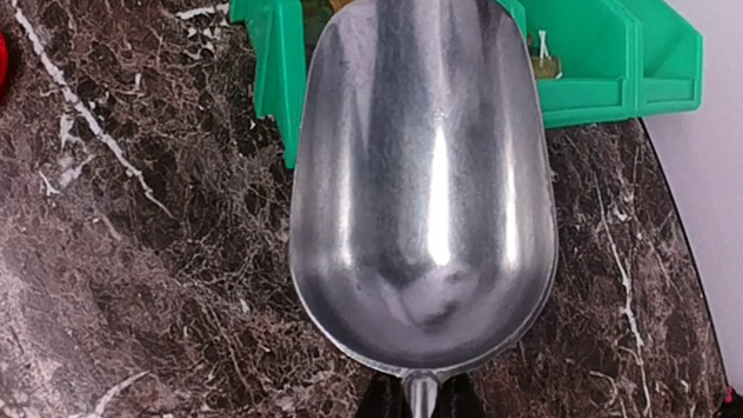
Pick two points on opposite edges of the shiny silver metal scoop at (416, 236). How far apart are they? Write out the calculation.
Physical size ≈ 5.4 cm
Edges: (291, 236), (556, 236)
Size in pixels = 556 − 291 = 265 px
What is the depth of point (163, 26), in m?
0.273
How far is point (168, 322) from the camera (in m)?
0.241
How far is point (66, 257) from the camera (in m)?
0.218
